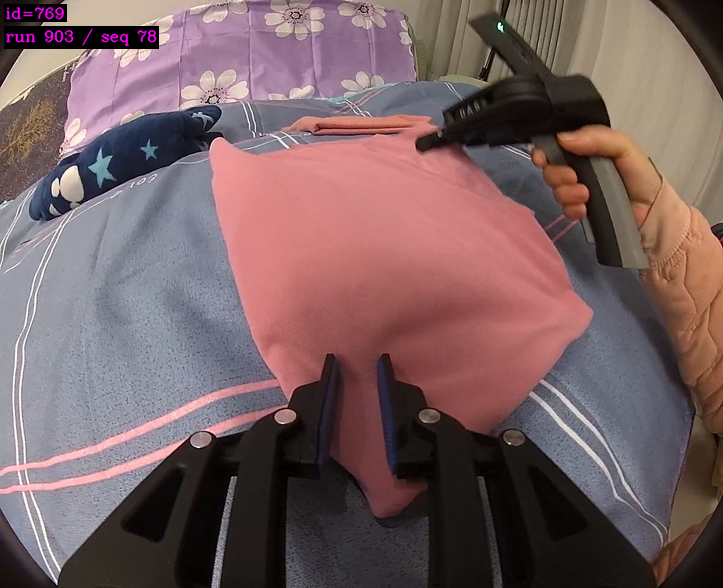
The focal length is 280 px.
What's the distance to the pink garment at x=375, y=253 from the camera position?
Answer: approximately 13.8 cm
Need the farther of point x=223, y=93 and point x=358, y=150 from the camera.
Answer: point x=223, y=93
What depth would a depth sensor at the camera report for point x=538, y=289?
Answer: approximately 14.4 cm
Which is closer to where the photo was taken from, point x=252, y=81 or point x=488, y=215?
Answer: point x=488, y=215
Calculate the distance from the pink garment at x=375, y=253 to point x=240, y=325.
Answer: approximately 7.6 cm
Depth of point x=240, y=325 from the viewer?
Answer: approximately 12.8 cm
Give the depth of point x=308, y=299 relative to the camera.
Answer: approximately 12.5 cm
